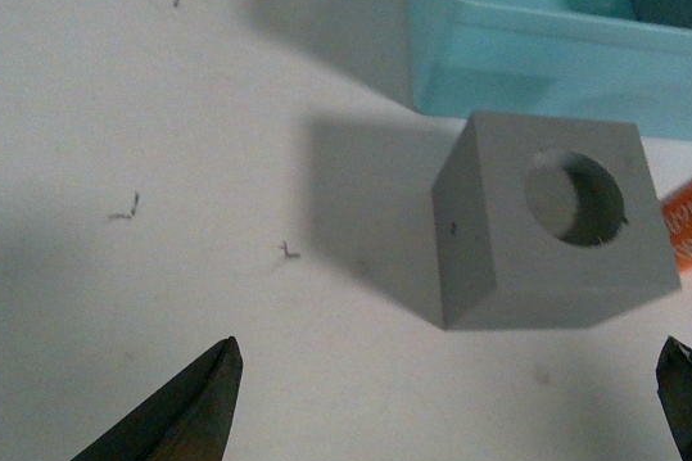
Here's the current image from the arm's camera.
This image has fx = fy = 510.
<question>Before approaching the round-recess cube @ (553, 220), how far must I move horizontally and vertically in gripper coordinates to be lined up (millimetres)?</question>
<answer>right by 68 millimetres / down by 46 millimetres</answer>
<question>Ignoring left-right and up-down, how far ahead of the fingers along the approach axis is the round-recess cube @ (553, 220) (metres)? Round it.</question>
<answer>roughly 0.14 metres</answer>
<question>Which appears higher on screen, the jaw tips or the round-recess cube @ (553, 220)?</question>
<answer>the round-recess cube @ (553, 220)</answer>
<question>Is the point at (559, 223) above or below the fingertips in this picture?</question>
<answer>above</answer>
